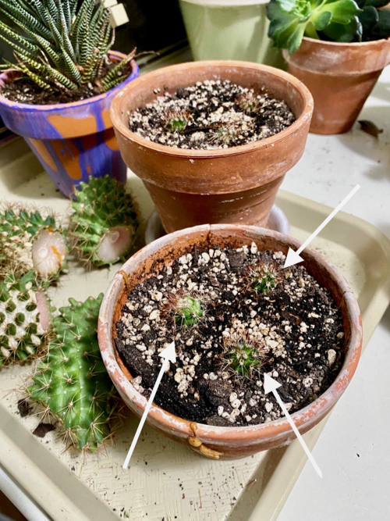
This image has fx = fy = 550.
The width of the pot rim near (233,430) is 4.2 in.
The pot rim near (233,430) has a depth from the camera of 8.5 in.
